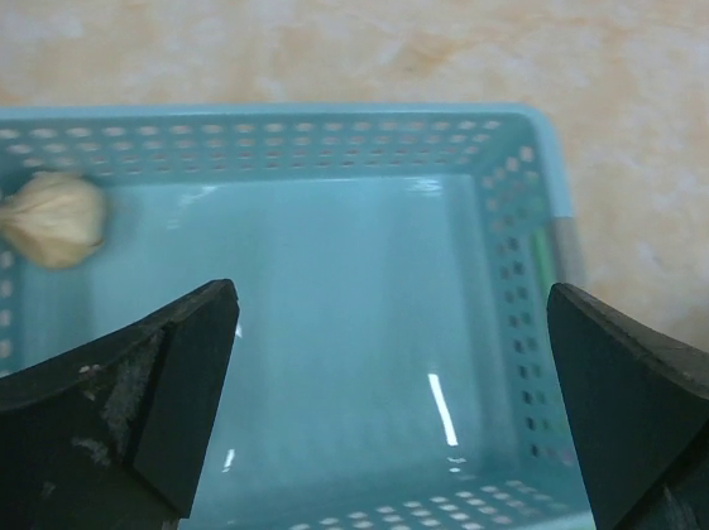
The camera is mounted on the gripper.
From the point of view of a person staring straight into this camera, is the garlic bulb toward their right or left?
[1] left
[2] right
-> [2]
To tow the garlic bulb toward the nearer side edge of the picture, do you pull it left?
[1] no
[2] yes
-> [2]
